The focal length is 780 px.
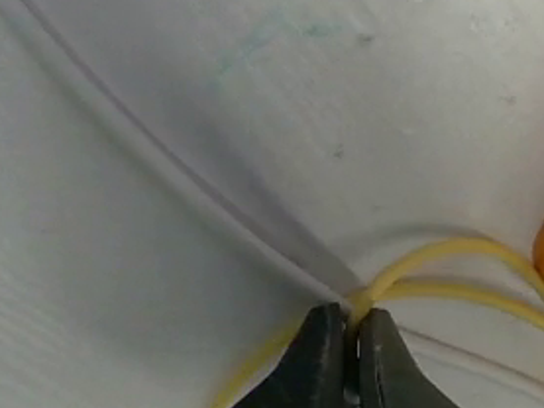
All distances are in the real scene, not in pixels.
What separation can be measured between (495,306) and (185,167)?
6.9 cm

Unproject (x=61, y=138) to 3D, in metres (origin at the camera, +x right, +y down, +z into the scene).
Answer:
(-0.033, -0.010, 0.127)

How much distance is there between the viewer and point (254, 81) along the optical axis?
12.6 centimetres

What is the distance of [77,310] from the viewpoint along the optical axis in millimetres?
145

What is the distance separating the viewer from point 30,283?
5.52 inches

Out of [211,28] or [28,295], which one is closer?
[211,28]

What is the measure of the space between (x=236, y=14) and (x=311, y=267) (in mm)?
50

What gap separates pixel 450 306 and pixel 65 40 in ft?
0.288

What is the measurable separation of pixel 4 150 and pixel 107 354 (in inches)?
1.77

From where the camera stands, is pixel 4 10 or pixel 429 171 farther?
pixel 429 171

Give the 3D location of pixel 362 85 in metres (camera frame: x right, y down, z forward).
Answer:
(0.015, -0.020, 0.129)

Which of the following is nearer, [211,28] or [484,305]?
[211,28]

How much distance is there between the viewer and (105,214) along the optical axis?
0.135 meters

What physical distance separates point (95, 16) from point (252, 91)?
26mm

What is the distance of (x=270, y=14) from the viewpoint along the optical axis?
0.121m

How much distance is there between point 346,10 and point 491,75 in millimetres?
28

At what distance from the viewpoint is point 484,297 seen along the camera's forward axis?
152 mm

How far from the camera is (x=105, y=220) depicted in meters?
0.136

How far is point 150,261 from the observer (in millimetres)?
141

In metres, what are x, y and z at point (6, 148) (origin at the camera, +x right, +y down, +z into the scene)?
(-0.041, -0.009, 0.127)

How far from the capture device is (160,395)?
157 mm
